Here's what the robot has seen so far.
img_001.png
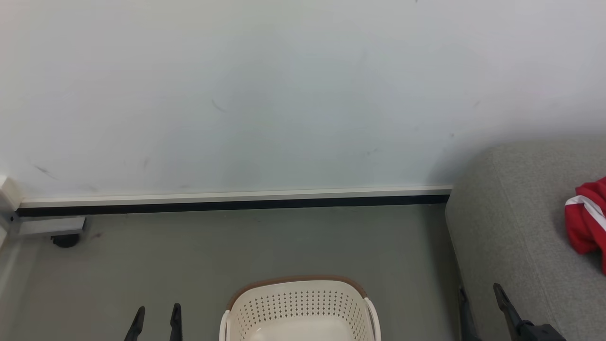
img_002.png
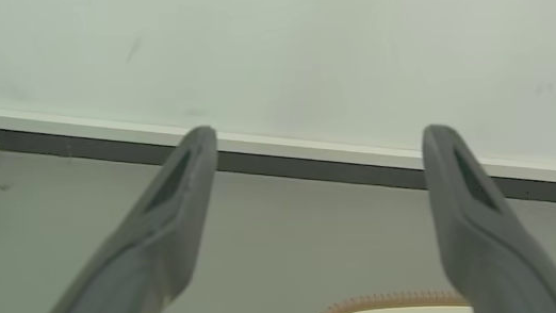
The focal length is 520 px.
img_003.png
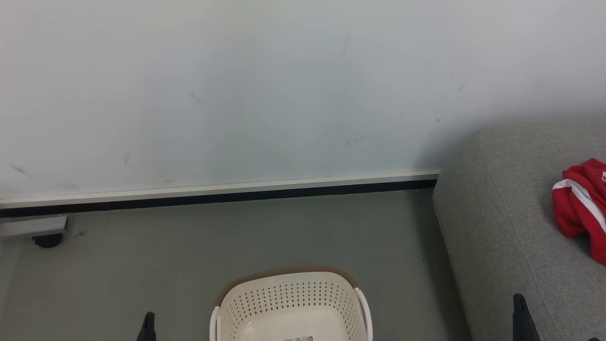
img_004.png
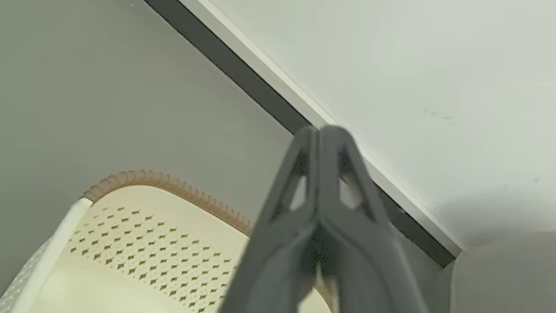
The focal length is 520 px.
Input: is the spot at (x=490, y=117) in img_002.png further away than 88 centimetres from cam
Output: no
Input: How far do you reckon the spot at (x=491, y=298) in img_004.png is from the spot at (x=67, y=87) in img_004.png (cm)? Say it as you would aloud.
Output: fifty-nine centimetres
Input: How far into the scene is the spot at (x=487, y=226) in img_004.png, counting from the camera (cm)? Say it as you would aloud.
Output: eighty-four centimetres
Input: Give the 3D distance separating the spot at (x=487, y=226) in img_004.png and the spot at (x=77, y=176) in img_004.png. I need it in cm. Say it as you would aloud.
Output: sixty-four centimetres
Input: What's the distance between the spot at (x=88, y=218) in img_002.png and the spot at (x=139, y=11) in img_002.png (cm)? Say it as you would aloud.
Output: twenty-seven centimetres
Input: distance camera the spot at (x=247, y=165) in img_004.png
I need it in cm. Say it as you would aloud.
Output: sixty-nine centimetres
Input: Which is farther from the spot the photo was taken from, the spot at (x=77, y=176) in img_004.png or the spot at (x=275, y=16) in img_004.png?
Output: the spot at (x=275, y=16) in img_004.png
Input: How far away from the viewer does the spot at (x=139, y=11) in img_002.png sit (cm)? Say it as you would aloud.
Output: sixty-three centimetres
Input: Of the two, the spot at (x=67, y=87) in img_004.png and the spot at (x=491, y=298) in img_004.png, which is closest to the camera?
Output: the spot at (x=67, y=87) in img_004.png
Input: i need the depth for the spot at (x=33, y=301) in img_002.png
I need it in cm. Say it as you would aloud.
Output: fifty-nine centimetres
